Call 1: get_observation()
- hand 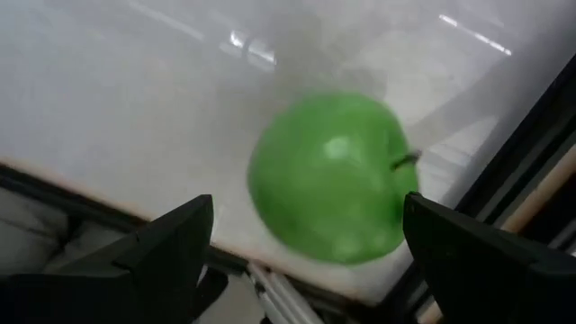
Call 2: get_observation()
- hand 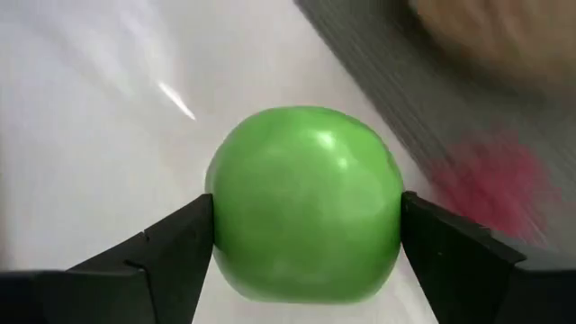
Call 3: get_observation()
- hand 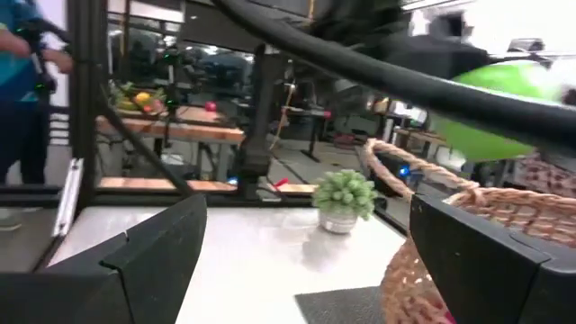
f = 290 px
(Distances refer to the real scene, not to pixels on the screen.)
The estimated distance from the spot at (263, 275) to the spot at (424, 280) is 10.9 in.
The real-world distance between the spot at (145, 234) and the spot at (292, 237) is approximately 22.9 in.
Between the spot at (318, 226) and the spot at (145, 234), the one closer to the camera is the spot at (145, 234).
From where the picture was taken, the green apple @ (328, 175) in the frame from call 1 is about 4.3 in away.
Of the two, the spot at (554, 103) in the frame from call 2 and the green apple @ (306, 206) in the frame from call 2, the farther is the spot at (554, 103) in the frame from call 2.
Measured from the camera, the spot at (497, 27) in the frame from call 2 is 8.3 in away.
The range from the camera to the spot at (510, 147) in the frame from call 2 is 9.2 in.
